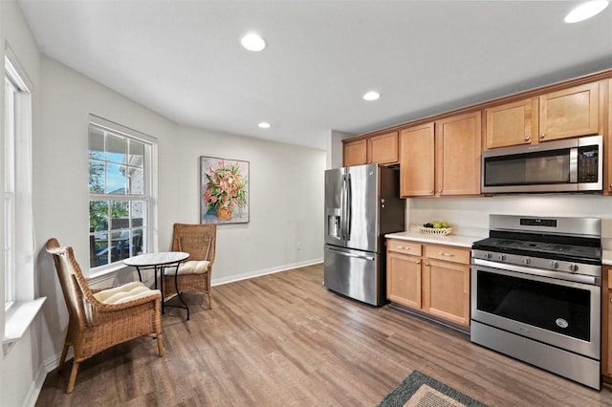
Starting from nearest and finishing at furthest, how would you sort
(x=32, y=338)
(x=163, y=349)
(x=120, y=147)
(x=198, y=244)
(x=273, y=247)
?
(x=32, y=338) → (x=163, y=349) → (x=120, y=147) → (x=198, y=244) → (x=273, y=247)

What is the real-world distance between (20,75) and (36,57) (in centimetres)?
46

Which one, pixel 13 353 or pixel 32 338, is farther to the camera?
pixel 32 338

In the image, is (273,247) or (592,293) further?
(273,247)

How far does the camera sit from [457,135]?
9.36 ft

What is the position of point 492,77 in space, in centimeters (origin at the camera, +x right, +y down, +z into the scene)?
(165, -111, 233)

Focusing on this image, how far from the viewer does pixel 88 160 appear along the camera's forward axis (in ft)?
7.82

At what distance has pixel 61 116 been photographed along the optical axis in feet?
7.06

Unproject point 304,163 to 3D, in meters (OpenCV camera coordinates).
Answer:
(-0.03, -0.81, 5.35)

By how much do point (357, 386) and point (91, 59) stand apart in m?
3.23

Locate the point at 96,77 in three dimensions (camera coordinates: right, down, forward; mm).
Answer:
(-1905, -1141, 2385)

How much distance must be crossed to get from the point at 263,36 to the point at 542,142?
2491 millimetres

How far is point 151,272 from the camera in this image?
131 inches

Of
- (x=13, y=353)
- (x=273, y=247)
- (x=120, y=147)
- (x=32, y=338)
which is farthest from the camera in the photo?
(x=273, y=247)

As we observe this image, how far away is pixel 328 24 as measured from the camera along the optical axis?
1.63 metres

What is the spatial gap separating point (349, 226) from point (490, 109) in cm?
198

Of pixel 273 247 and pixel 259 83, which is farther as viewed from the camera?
pixel 273 247

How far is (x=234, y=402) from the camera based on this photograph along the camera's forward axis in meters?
1.76

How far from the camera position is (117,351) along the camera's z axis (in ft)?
7.66

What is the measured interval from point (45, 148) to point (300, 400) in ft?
8.70

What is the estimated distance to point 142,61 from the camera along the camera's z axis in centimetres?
208

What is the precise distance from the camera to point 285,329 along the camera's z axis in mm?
2746

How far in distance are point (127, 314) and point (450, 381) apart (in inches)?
98.4
